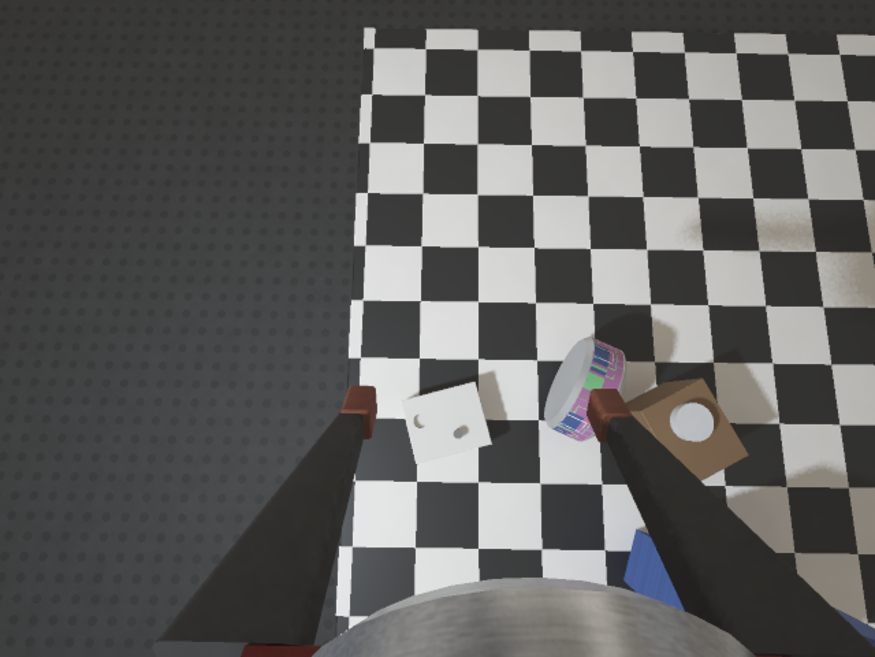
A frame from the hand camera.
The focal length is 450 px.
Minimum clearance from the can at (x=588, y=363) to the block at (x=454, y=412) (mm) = 50
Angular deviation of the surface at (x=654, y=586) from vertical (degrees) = 0
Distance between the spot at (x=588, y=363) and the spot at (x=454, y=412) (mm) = 123
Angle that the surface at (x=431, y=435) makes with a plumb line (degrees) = 90
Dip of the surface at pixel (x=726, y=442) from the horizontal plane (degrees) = 0
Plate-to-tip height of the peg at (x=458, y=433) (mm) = 7
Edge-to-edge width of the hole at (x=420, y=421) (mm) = 13
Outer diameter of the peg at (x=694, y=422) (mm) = 30
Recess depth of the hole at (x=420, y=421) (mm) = 5
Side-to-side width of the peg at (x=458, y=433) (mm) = 9
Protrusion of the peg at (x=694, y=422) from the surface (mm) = 9
